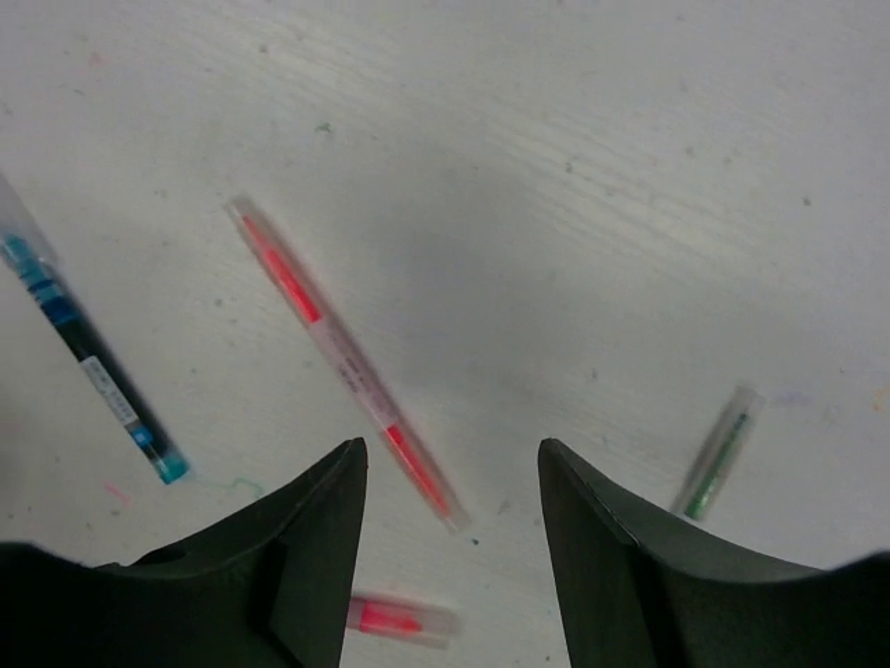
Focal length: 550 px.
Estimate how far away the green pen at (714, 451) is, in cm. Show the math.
True size: about 1.4 cm
Edge pixels: (702, 445), (734, 461)
Size in the image = sqrt((734 - 702)^2 + (461 - 445)^2) = 36 px
Depth = focal length * true size / size in the image = 550 * 1.4 / 36 = 21.4 cm
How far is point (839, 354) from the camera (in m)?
0.195
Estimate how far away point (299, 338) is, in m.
0.210
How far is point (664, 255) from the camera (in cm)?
19.1
